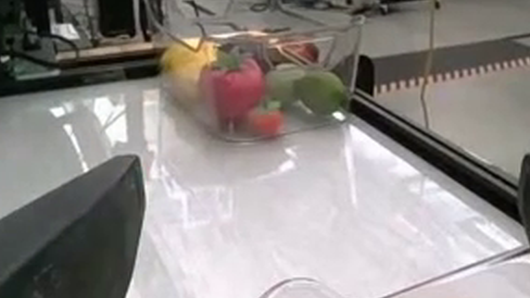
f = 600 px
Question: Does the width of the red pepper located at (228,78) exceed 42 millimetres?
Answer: Yep.

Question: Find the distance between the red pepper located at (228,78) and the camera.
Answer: ~572 millimetres.

